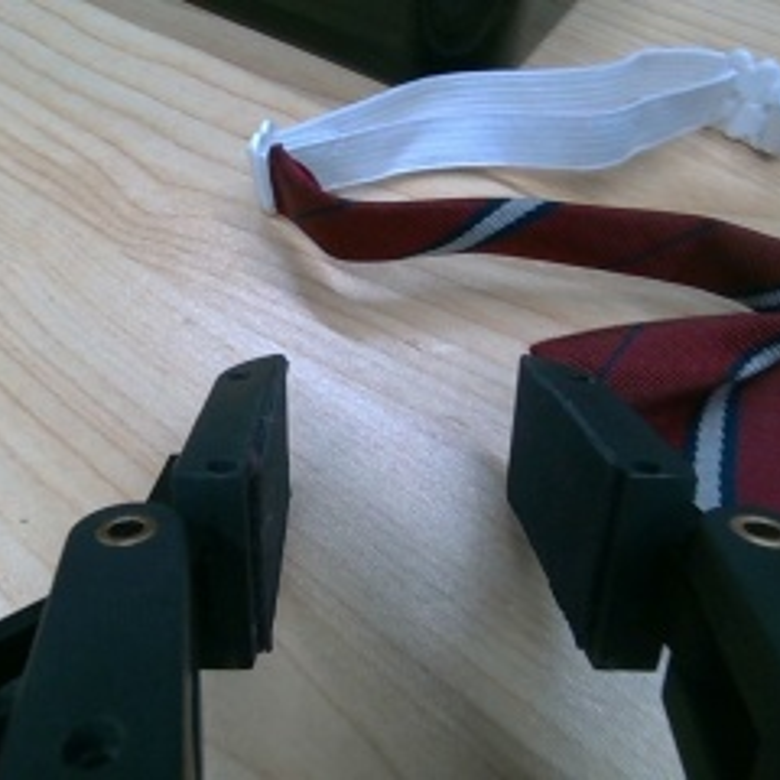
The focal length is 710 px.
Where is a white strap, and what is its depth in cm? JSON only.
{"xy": [570, 118], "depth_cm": 13.9}
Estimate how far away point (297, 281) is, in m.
0.132
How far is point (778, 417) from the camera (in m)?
0.102
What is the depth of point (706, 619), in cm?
6.2
